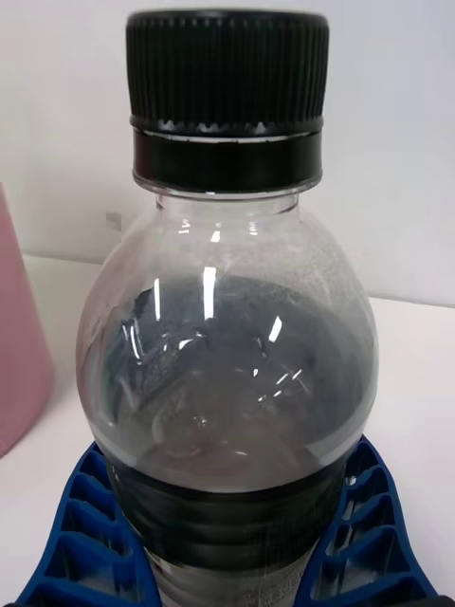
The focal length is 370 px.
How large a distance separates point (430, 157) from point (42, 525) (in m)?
0.36

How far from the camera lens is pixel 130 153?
12.72 inches

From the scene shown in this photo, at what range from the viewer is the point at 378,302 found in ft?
1.19

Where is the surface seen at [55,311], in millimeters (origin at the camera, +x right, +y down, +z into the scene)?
(-149, 5, 330)

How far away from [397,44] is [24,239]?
0.38 m

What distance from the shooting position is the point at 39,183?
1.153 feet

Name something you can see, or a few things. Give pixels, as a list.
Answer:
- black cap (228, 66)

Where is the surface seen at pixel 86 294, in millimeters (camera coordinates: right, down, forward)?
(-130, -11, 353)

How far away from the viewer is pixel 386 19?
0.816ft

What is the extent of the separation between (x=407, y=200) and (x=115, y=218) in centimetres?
26.5

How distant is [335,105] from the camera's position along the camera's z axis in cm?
28.2

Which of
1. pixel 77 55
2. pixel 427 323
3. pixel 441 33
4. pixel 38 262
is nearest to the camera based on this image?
pixel 441 33

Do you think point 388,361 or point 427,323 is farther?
point 427,323

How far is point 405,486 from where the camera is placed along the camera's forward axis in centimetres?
21.0

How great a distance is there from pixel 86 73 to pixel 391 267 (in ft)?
1.02

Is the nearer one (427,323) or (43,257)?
(427,323)

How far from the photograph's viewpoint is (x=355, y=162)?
0.994 ft

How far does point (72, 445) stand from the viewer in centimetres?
22.4
